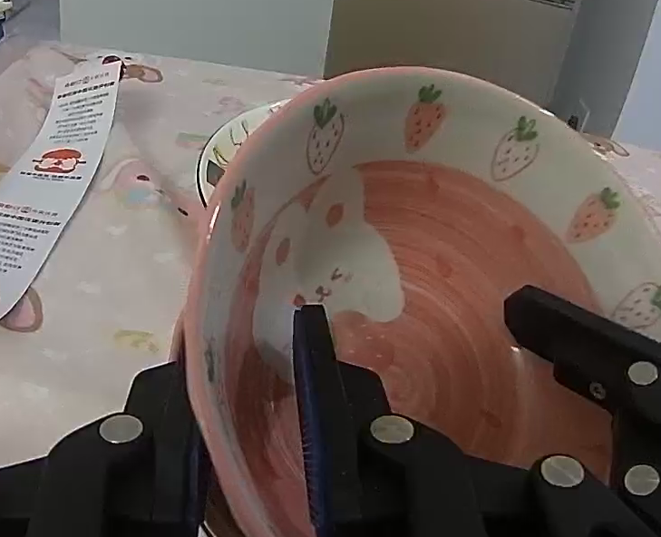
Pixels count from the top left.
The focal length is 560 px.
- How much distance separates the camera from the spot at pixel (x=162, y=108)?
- 36.3cm
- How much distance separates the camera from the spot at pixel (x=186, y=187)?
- 29.9cm
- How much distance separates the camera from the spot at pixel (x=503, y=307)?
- 15.4cm
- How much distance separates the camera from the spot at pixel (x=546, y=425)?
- 14.0cm
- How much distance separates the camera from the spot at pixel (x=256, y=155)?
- 9.6cm
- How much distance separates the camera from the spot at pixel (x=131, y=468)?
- 7.4cm
